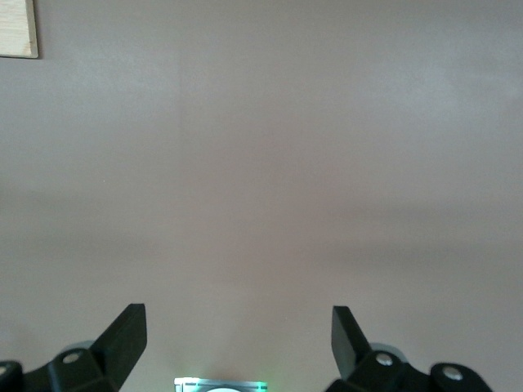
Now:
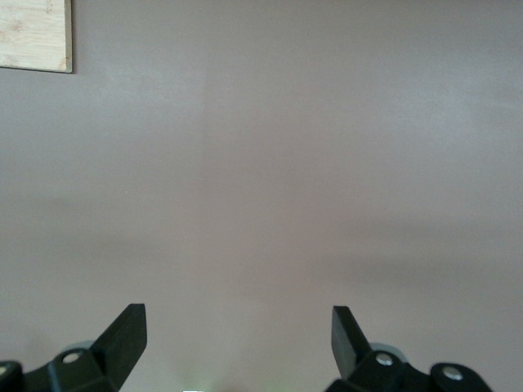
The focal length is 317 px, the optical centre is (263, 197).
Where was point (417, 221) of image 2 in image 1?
[400, 198]
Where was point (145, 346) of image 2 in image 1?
on the gripper
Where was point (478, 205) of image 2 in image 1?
[461, 179]
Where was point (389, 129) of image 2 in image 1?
[369, 105]
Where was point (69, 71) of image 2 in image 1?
[35, 56]
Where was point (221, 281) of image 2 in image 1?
[207, 267]
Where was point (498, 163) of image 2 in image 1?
[480, 136]
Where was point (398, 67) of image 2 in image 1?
[376, 40]
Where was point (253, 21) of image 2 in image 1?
out of view
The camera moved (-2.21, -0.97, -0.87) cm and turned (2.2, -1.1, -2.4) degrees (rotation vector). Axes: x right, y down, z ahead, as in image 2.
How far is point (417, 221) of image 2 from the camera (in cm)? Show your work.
Same point in image 1: (400, 198)
Lens distortion: small
Without the rotation = (400, 198) rotated by (-2.2, 1.1, 2.4) degrees = (407, 216)
Disparity in x = 407 - 417 = -10 px
Pixels from centre = 407 - 263 = 144 px
Depth = (focal length · move right - pixels from centre · move ahead) / disparity = (317 · (-2.21) - 144 · (-0.87)) / (-10) = (-700.57 - (-125.28)) / (-10) = -575.29 / (-10) = 57.5 cm
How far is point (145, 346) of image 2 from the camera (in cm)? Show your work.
Same point in image 1: it moves with the camera, so can't triangulate
Depth by eye ≈ 15.3 cm
